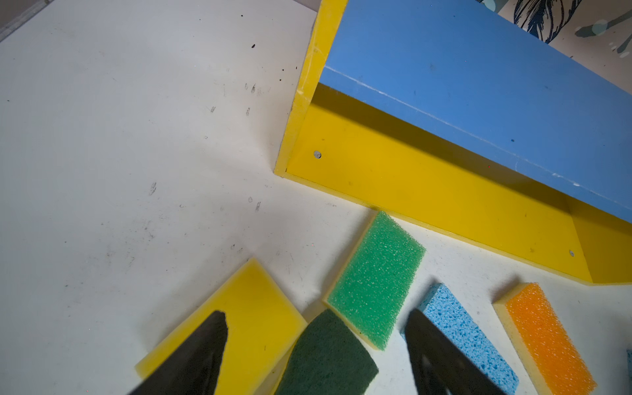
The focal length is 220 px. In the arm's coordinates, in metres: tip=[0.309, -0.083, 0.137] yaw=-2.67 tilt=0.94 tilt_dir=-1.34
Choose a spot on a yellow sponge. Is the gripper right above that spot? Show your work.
Yellow sponge: pixel (266, 324)
Going straight down, the gripper lands at: (275, 313)
Gap right in the image ≈ -0.006 m
Gap up in the image ≈ -0.007 m
Image right, in the arm's axes = (cos(yaw), sin(yaw)) = (cos(-2.67), sin(-2.67)) = (-0.891, -0.454)
Image up, in the arm's axes = (-sin(yaw), cos(yaw)) = (0.454, -0.891)
Move = gap right × image right + gap up × image up = -0.006 × (-0.891, -0.454) + (-0.007) × (0.454, -0.891) = (0.002, 0.009) m
New position = tip + move = (0.309, -0.083) + (0.002, 0.009) = (0.311, -0.074) m
Length of the move = √(0.002² + 0.009²) = 0.009 m
Lined up (within 0.02 m)? 0.009 < 0.02, so yes
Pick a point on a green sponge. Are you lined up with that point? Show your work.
Green sponge: pixel (332, 366)
Going straight down, the gripper lands at: (275, 313)
Gap right in the image ≈ 0.050 m
Gap up in the image ≈ -0.038 m
Image right, in the arm's axes = (cos(yaw), sin(yaw)) = (cos(-2.67), sin(-2.67)) = (-0.891, -0.454)
Image up, in the arm's axes = (-sin(yaw), cos(yaw)) = (0.454, -0.891)
Move = gap right × image right + gap up × image up = 0.050 × (-0.891, -0.454) + (-0.038) × (0.454, -0.891) = (-0.062, 0.011) m
New position = tip + move = (0.309, -0.083) + (-0.062, 0.011) = (0.247, -0.072) m
Length of the move = √((-0.062)² + 0.011²) = 0.063 m
Lined up (within 0.02 m)? 0.063 ≥ 0.02, so no
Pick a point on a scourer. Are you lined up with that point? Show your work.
Scourer: pixel (556, 368)
Going straight down, the gripper lands at: (275, 313)
Gap right in the image ≈ 0.326 m
Gap up in the image ≈ -0.060 m
Image right, in the arm's axes = (cos(yaw), sin(yaw)) = (cos(-2.67), sin(-2.67)) = (-0.891, -0.454)
Image up, in the arm's axes = (-sin(yaw), cos(yaw)) = (0.454, -0.891)
Move = gap right × image right + gap up × image up = 0.326 × (-0.891, -0.454) + (-0.060) × (0.454, -0.891) = (-0.318, -0.095) m
New position = tip + move = (0.309, -0.083) + (-0.318, -0.095) = (-0.009, -0.178) m
Length of the move = √((-0.318)² + (-0.095)²) = 0.332 m
Lined up (within 0.02 m)? 0.332 ≥ 0.02, so no
